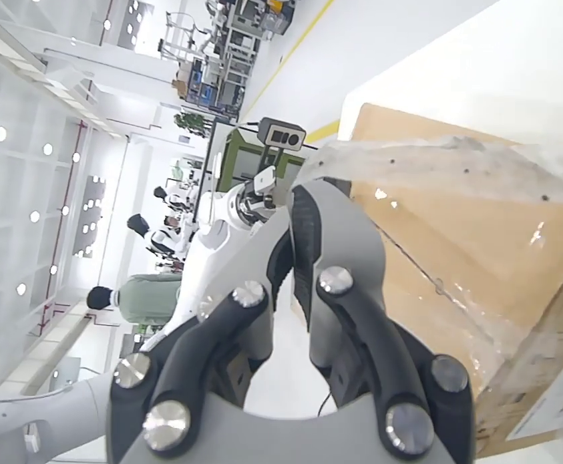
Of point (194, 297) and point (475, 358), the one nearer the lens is point (475, 358).
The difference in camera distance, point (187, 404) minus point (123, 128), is -263.1 inches.
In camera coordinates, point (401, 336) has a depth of 3.1 inches.
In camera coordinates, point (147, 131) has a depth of 264.1 inches.
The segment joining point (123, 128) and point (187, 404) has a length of 307.9 inches.
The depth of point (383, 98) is 25.2 inches.
